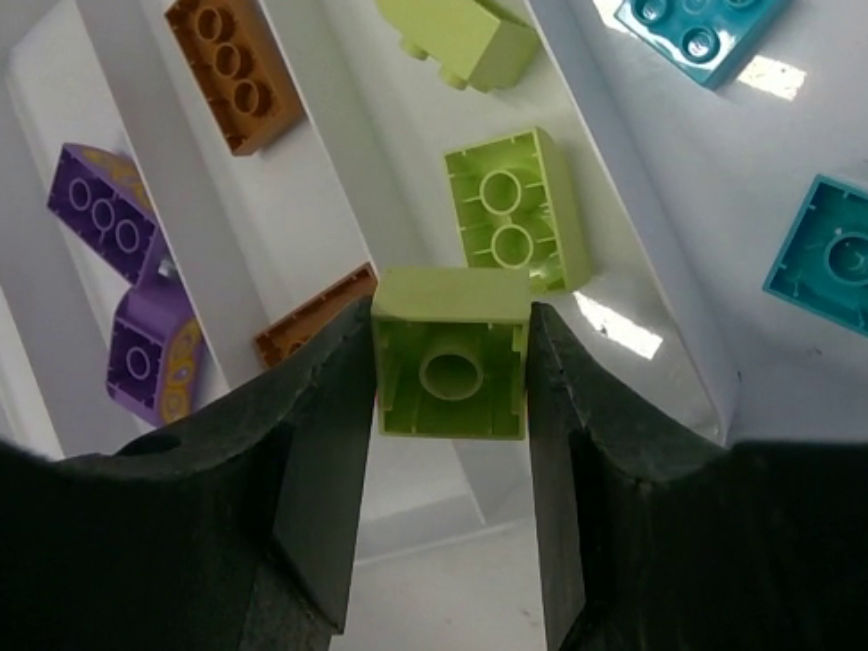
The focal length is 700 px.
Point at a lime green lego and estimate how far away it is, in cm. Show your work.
Location: (450, 327)
Edges: (451, 268), (451, 437)
Apparent size = 437 - 268 = 169 px
True size ≈ 3.5 cm
Distance from the camera = focal length · true size / apparent size = 700 · 3.5 / 169 = 14.5 cm
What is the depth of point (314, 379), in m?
0.098
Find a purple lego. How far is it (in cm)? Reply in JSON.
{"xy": [97, 198], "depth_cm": 28.3}
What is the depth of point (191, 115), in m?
0.277
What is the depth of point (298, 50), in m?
0.225
